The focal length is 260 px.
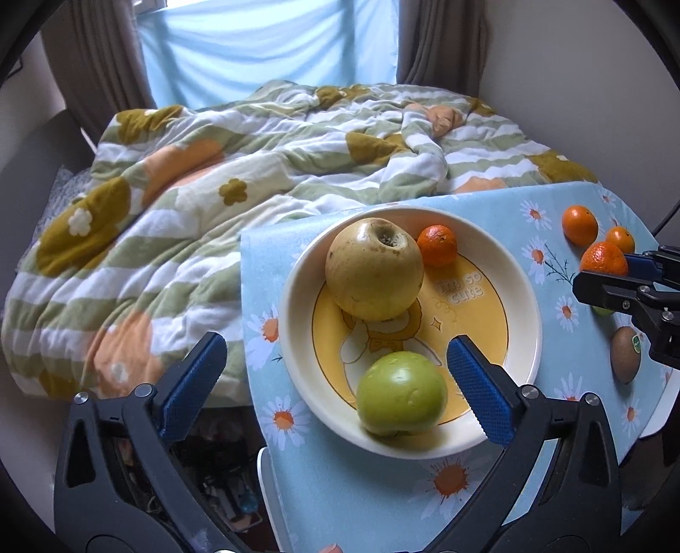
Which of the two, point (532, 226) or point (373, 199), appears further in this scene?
point (373, 199)

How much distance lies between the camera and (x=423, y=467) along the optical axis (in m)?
0.133

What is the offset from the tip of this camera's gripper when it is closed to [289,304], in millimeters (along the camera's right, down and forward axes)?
(-33, -4, 45)

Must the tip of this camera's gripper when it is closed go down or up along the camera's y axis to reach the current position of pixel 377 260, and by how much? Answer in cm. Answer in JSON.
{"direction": "up", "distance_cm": 3.4}

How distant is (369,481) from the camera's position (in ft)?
0.425

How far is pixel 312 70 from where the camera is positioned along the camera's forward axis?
1.096 m

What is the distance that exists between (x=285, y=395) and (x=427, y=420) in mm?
103

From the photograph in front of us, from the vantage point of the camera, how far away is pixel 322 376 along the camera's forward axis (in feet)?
0.546

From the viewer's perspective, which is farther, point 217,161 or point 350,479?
point 217,161

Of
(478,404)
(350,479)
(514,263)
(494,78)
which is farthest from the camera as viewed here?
(494,78)

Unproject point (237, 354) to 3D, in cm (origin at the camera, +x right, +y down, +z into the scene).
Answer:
(-14.9, 14.0, 35.1)

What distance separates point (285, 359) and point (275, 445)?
6.7 centimetres

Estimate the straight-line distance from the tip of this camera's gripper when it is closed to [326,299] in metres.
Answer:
0.076

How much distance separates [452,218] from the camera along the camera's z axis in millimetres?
217

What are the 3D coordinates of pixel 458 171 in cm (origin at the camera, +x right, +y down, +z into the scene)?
(31.9, -23.4, 61.7)

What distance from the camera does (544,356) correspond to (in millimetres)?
170

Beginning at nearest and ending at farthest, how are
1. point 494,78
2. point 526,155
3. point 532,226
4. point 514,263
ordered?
point 514,263 < point 532,226 < point 526,155 < point 494,78

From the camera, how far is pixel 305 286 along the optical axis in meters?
0.194

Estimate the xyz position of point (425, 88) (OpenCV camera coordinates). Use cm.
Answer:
(42.0, -82.1, 101.4)

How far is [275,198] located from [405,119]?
457 millimetres

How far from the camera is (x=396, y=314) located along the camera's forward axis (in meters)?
0.179

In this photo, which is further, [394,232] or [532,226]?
[532,226]

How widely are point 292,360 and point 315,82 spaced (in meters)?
1.415

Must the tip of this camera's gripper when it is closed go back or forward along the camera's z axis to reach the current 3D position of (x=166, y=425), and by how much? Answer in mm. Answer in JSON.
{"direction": "back", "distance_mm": 77}

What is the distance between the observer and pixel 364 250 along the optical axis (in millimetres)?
159

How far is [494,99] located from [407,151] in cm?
95.4

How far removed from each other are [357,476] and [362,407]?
64 mm
